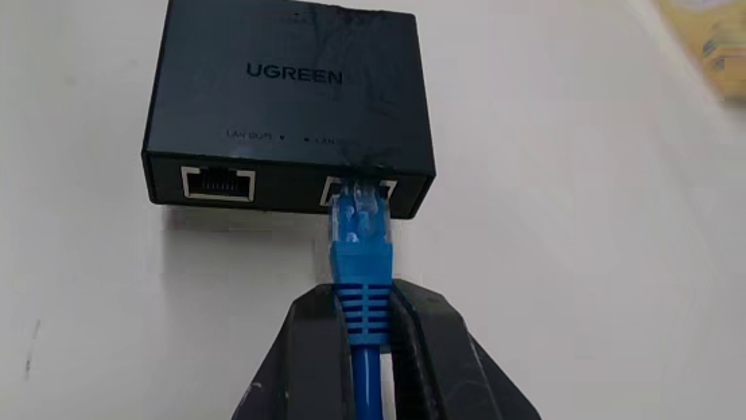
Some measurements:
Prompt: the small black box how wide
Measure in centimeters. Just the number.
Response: 5.4

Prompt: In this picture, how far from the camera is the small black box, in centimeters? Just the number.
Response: 10.2

